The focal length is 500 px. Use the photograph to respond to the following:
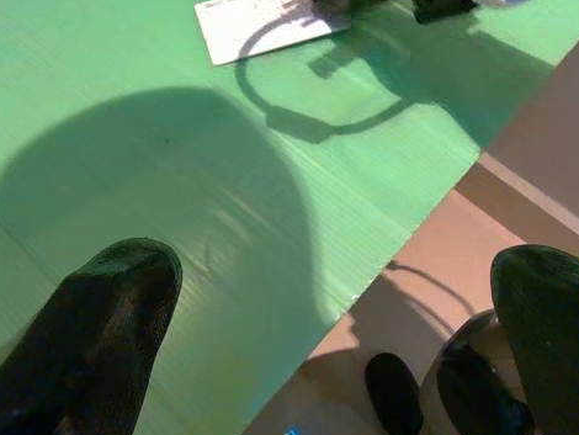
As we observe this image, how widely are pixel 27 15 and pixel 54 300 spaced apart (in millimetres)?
298

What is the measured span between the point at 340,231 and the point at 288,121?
2.68 inches

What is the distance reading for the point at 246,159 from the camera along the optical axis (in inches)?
10.25

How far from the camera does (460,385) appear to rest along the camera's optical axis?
1.228ft

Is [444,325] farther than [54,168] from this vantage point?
Yes

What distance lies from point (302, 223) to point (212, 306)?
58mm

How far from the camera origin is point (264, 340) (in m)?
0.22

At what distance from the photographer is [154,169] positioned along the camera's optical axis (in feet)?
0.85

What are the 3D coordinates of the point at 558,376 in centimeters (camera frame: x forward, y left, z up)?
(7.7, -4.2, -2.5)

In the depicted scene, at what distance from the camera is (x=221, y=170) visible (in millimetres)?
258

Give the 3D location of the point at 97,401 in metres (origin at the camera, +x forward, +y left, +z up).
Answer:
(0.066, 0.025, -0.024)

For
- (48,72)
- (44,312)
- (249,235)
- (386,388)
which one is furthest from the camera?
(386,388)

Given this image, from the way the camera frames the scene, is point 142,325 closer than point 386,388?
Yes

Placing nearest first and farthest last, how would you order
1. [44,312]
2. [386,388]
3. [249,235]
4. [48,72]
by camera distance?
[44,312] < [249,235] < [48,72] < [386,388]

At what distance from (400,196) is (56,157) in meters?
0.18

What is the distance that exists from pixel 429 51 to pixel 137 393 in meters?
0.26

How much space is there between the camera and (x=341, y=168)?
25.7 centimetres

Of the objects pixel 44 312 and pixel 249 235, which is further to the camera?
pixel 249 235

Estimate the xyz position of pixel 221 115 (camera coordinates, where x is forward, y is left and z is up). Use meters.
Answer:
(0.272, 0.037, 0.055)

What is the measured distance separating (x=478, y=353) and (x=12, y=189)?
321 mm

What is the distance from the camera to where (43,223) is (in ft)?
0.80

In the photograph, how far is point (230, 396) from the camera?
211 millimetres

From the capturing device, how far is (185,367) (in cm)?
21.6
